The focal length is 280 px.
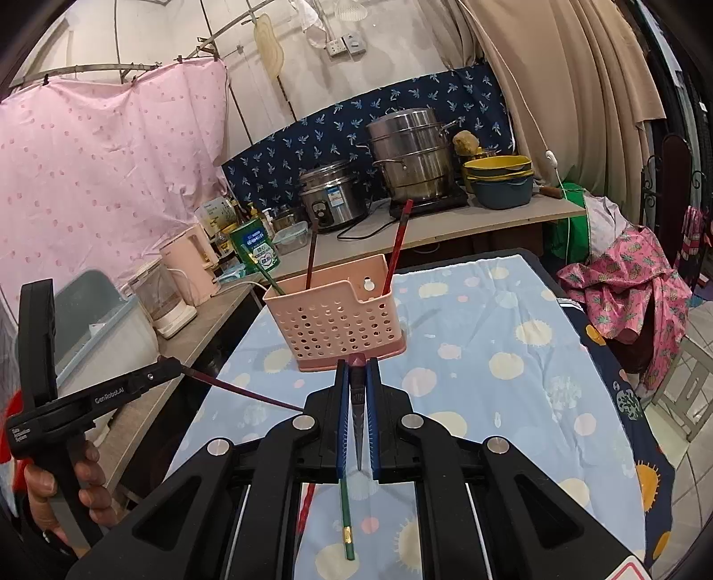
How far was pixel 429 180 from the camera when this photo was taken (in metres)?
0.850

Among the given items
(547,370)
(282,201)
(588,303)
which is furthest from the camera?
(282,201)

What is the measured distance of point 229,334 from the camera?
2.917ft

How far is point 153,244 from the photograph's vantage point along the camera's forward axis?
0.844m

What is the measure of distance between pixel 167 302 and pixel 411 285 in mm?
859

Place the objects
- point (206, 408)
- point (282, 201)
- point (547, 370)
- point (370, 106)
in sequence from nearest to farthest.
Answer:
1. point (547, 370)
2. point (206, 408)
3. point (370, 106)
4. point (282, 201)

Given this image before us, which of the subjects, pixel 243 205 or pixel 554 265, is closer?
pixel 554 265

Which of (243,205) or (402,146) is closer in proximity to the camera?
(402,146)

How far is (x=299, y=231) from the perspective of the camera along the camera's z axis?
1.015m

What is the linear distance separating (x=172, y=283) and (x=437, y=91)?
4.304ft

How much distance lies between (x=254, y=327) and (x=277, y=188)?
945 mm

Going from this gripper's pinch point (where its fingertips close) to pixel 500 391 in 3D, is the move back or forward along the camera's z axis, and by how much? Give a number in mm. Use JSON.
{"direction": "forward", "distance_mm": 170}

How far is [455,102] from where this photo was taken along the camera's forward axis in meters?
0.934

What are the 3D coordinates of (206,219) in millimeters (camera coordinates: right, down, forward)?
(-741, -394, 1164)

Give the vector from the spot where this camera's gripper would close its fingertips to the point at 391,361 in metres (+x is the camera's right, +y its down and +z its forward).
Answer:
(0.050, 0.057, 0.283)

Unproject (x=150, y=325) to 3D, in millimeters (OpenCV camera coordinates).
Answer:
(-545, 65, 573)

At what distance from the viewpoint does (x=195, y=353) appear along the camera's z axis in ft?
1.850

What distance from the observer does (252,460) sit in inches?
2.63

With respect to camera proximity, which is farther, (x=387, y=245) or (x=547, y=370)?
(x=387, y=245)

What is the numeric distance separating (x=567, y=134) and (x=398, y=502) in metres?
1.364

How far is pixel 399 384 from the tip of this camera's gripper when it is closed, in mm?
260

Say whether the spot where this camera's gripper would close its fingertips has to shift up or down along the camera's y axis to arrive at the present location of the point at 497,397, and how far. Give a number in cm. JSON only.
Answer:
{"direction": "down", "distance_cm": 8.3}

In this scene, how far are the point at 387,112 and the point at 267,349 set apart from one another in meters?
1.091

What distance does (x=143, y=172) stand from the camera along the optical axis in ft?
2.533

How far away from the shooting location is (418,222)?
0.861m

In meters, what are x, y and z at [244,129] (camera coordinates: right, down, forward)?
(-0.628, -0.941, 1.218)

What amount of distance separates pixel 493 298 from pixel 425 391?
9.10 inches
